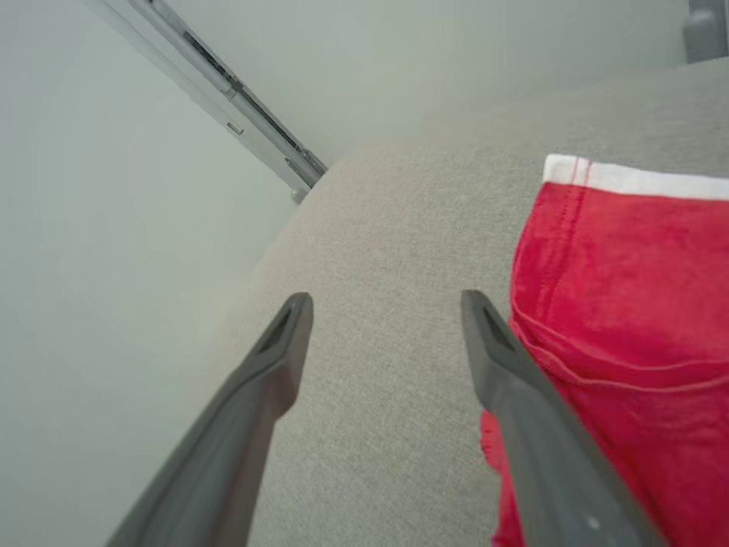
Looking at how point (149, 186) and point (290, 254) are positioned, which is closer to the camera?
point (290, 254)

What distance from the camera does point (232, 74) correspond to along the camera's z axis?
1087mm

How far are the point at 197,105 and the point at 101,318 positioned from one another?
50.0cm

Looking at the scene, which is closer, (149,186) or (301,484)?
(301,484)

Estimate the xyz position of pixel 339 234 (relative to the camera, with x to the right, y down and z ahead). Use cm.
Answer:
(-2.7, -4.3, 42.5)

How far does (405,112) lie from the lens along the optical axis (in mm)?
867

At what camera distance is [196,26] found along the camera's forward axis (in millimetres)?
1001

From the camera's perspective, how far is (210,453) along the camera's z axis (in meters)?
0.063

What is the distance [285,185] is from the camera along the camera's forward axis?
99.1cm

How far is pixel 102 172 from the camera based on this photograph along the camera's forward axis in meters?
0.756

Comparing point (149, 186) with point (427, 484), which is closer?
point (427, 484)

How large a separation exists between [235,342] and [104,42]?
687 millimetres

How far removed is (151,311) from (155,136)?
378 millimetres

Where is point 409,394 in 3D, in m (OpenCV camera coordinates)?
(0.029, 0.078, 0.240)

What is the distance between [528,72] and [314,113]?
0.595 metres

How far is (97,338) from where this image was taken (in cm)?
75.8

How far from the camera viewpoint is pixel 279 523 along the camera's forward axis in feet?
0.883
